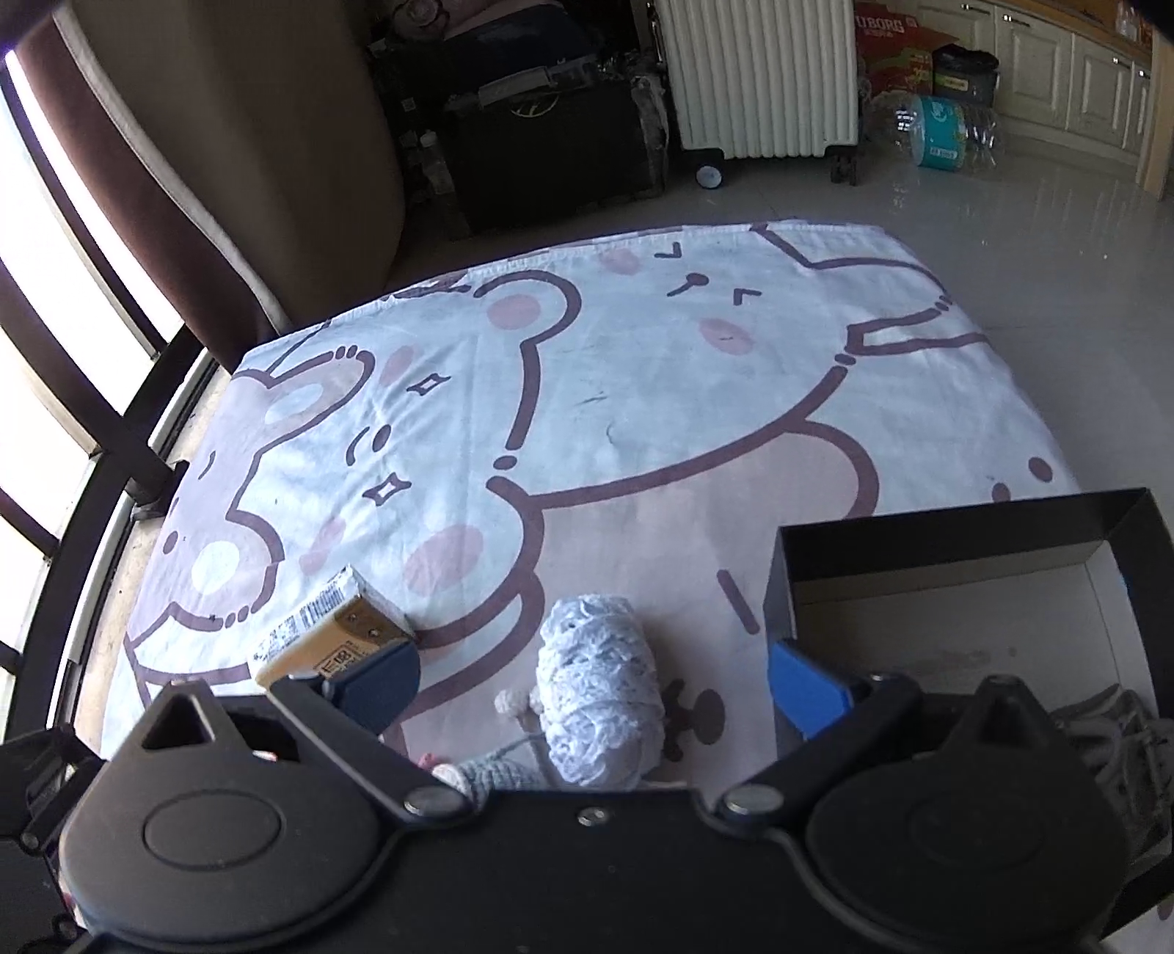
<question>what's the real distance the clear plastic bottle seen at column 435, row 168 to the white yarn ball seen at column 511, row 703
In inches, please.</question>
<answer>36.6</answer>
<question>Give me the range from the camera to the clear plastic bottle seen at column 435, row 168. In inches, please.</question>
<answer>31.4</answer>
